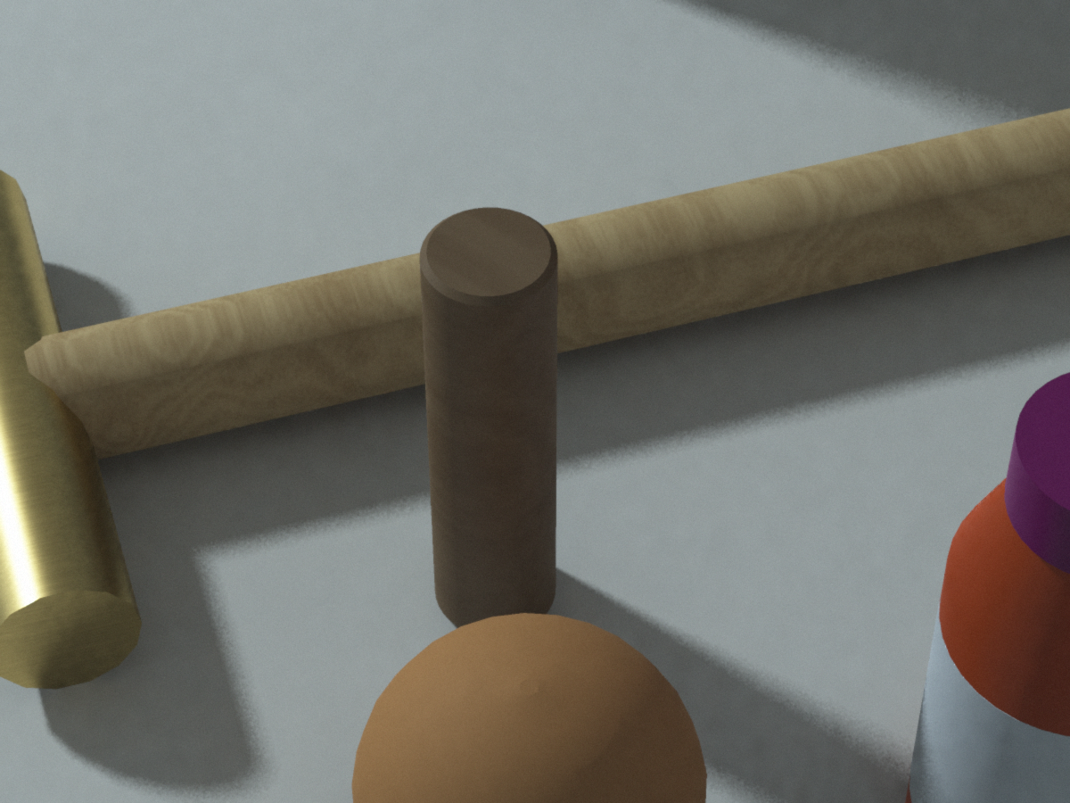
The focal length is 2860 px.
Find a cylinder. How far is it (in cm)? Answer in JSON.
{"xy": [491, 411], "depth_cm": 46.5}
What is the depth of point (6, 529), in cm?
49.7
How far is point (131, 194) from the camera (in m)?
0.587
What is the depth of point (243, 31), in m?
0.621
